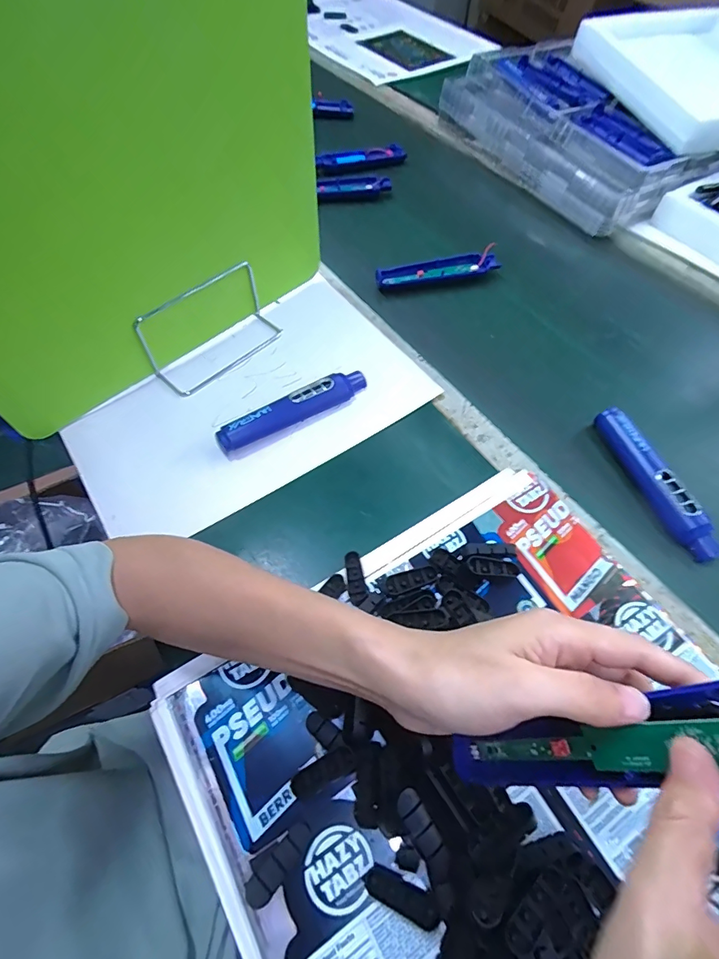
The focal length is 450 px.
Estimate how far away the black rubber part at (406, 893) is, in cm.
27.5
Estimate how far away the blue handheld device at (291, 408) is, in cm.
47.4
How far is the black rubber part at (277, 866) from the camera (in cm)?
28.3
